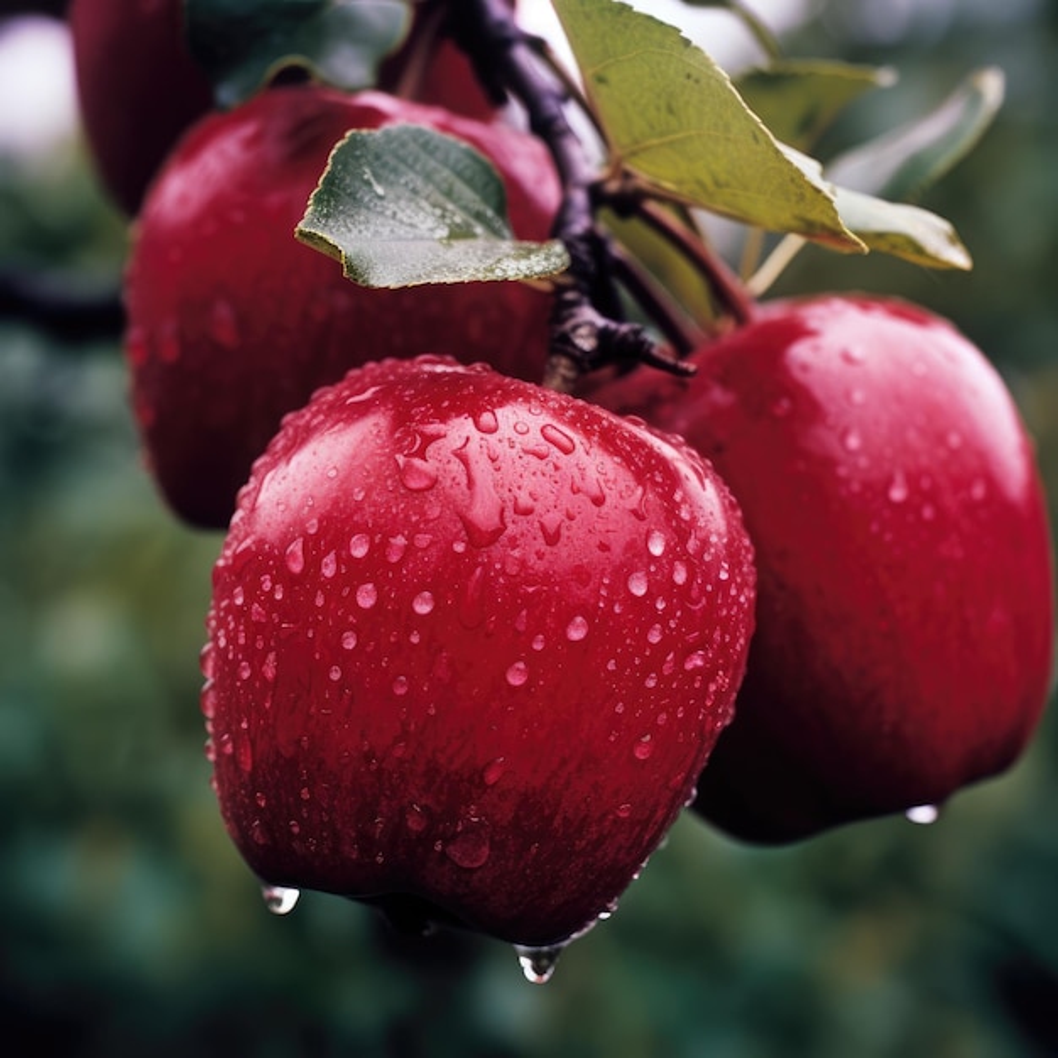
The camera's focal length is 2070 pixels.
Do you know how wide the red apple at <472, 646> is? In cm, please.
7.6
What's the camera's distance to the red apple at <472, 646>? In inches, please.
11.2
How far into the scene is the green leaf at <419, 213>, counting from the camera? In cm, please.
29.9
